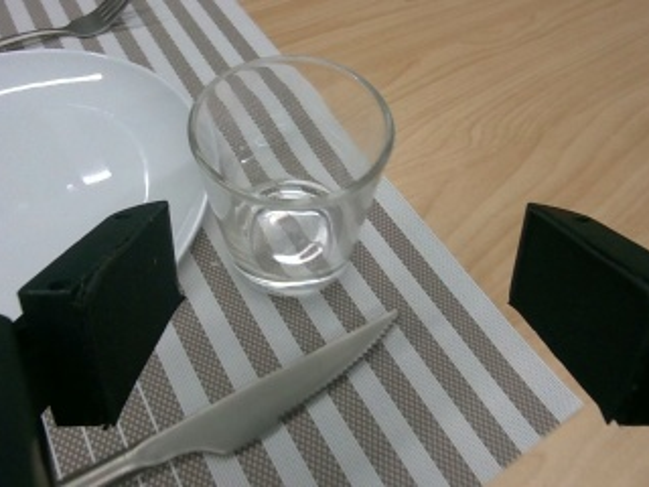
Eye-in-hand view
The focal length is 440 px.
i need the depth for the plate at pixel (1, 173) 23.6 cm
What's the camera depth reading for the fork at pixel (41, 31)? 29.3 cm
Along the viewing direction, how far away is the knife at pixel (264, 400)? 18.6 cm
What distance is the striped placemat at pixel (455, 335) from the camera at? 21.1 cm
